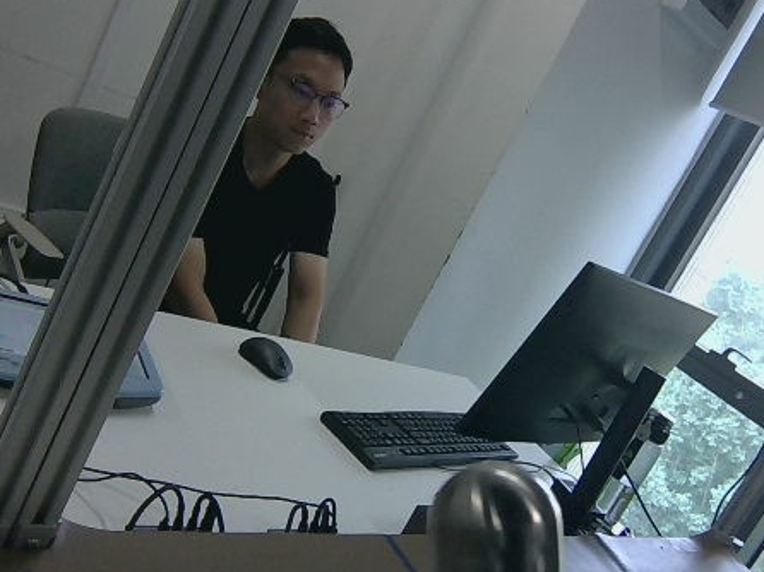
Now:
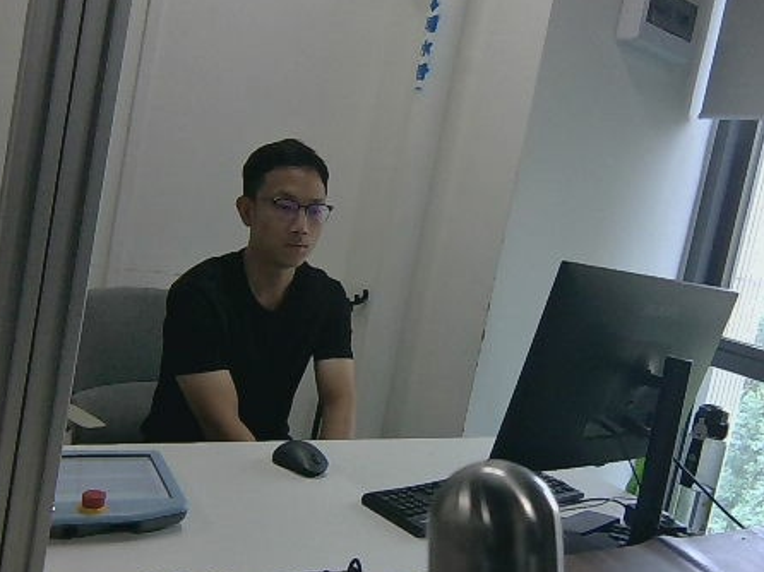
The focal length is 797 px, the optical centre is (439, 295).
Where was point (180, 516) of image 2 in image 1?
[154, 400]
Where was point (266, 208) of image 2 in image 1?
[280, 86]
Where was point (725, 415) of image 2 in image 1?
[669, 423]
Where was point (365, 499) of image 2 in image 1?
[325, 417]
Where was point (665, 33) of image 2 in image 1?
[708, 13]
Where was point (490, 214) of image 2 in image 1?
[488, 144]
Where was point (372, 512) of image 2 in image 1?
[330, 434]
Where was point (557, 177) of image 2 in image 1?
[562, 126]
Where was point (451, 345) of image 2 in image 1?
[411, 258]
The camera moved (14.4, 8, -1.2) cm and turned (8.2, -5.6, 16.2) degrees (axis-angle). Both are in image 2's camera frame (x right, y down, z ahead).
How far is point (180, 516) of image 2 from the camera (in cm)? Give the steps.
In image 1: (154, 400)
Lens distortion: small
Corrected for the turn = (154, 400) rotated by (-8.2, 5.6, -16.2) degrees = (286, 579)
Shift in x = 286 − 180 = 106 px
Pixels from centre = 286 − 439 = -153 px
Depth = (focal length × move right − pixels from centre × move ahead) ÷ shift = (797 × 14.4 − (-153) × (-1.2)) ÷ 106 = (11476.8 − 183.6) ÷ 106 = 11293.2 ÷ 106 = 106.5 cm
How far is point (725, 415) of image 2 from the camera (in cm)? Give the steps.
In image 1: (669, 423)
Lens distortion: small
Corrected for the turn = (669, 423) rotated by (-8.2, 5.6, -16.2) degrees = (809, 463)
Shift in x = 809 − 725 = 84 px
Pixels from centre = 809 − 439 = 370 px
Depth = (focal length × move right − pixels from centre × move ahead) ÷ shift = (797 × 14.4 − 370 × (-1.2)) ÷ 84 = (11476.8 − (-444)) ÷ 84 = 11920.8 ÷ 84 = 141.9 cm
